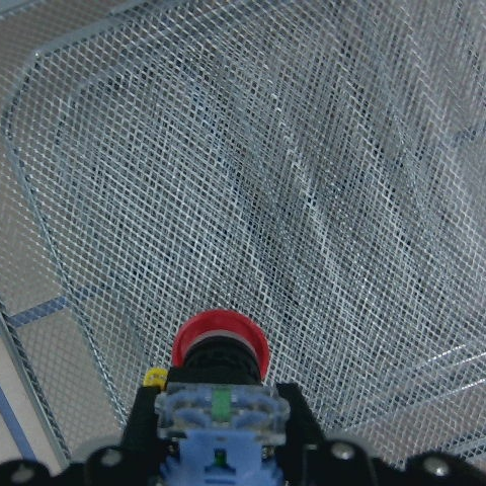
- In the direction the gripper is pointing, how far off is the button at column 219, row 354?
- 12 mm
